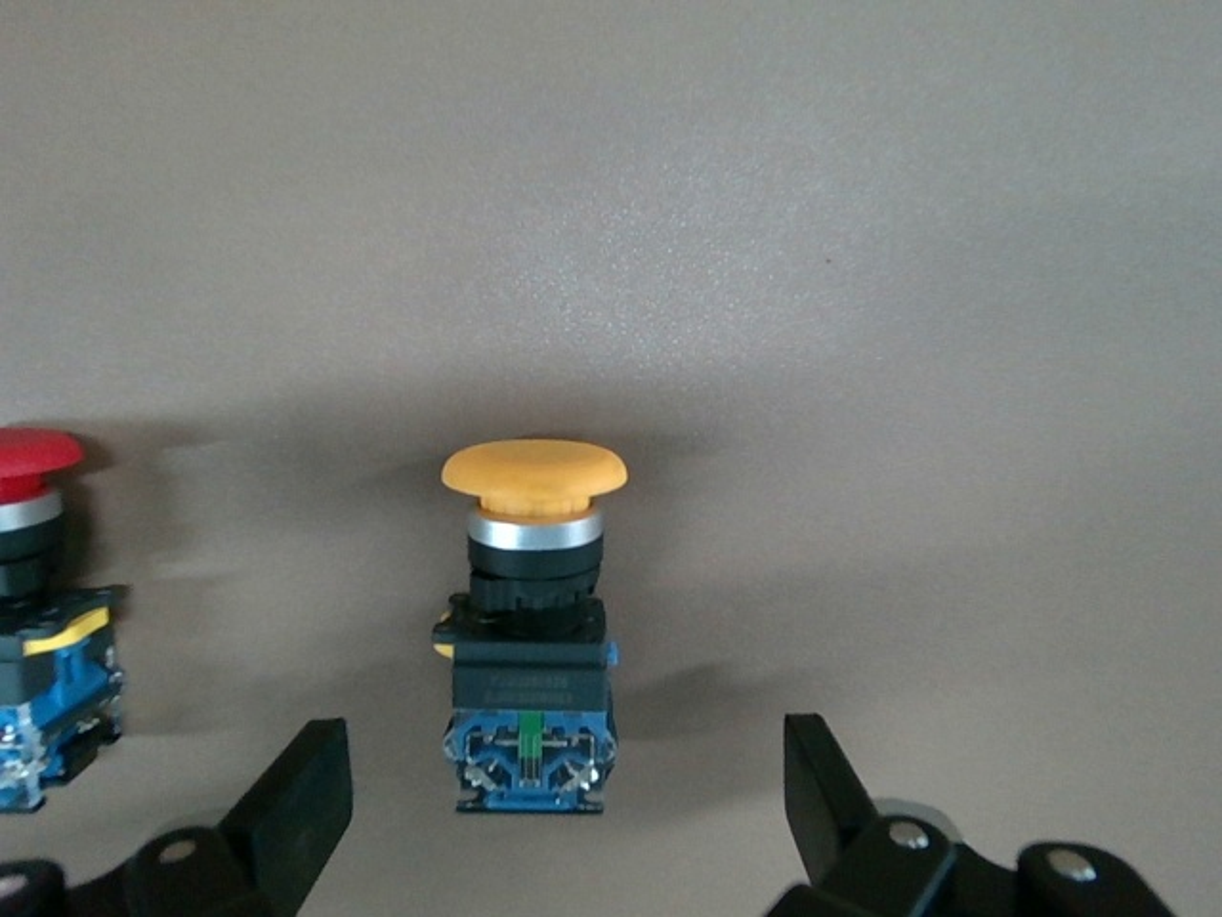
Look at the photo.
### how big is the yellow cap lengthwise
Answer in a sentence.
The estimated length of the yellow cap is 4 cm.

### What's the camera's distance to the yellow cap? Answer in a sentence.
From the lens, the yellow cap is about 16 cm away.

